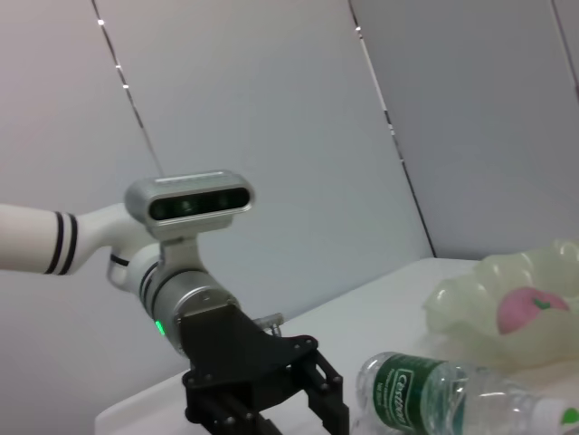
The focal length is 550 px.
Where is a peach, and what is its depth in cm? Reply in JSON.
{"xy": [529, 307], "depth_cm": 49.6}
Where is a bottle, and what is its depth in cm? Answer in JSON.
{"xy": [434, 394], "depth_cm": 39.6}
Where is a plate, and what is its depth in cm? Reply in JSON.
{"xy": [470, 299], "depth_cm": 59.3}
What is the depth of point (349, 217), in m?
0.948
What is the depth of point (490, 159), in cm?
76.5
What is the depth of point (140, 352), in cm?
84.9
